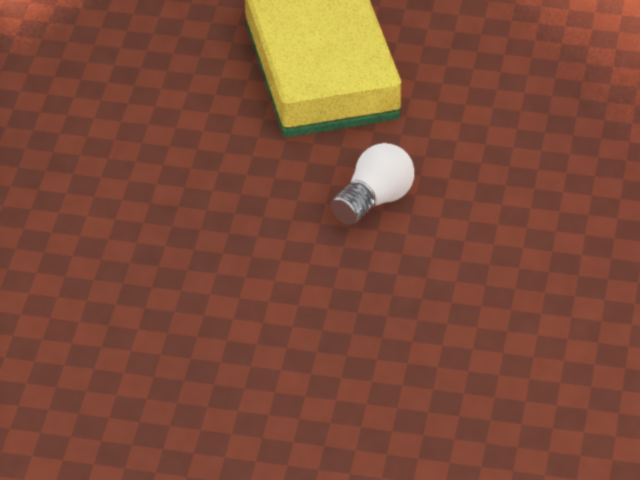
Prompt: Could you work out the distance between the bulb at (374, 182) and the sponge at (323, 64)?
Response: 0.09 m

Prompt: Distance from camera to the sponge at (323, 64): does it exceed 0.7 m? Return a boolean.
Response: true

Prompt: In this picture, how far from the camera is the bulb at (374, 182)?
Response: 1.35 m

